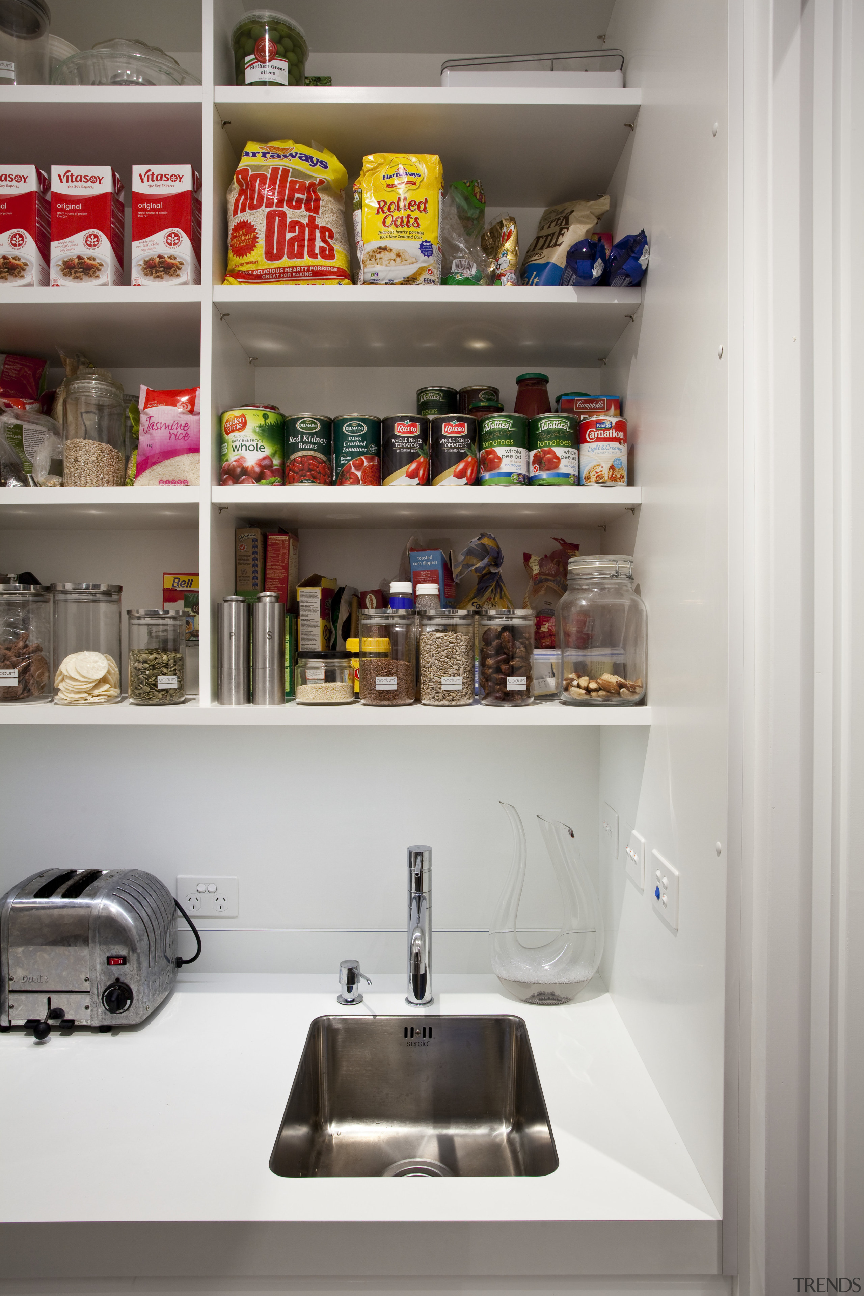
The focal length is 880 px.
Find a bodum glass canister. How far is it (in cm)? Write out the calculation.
Position in the image: (601, 634)
Edge pixels: (600, 554), (602, 705)
Span in the image = √((602 − 600)² + (705 − 554)²) = 151 px
Real span ≈ 23.1 cm
Depth = focal length × real span / span in the image = 880 × 23.1 / 151 = 134.6 cm
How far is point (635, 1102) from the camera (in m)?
1.24
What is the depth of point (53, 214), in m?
1.34
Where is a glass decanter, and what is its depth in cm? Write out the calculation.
Position in the image: (575, 931)
Edge pixels: (547, 1003), (549, 819)
Span in the image = √((549 − 547)² + (1003 − 819)²) = 184 px
Real span ≈ 32.2 cm
Depth = focal length × real span / span in the image = 880 × 32.2 / 184 = 154.0 cm
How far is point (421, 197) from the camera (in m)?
1.33
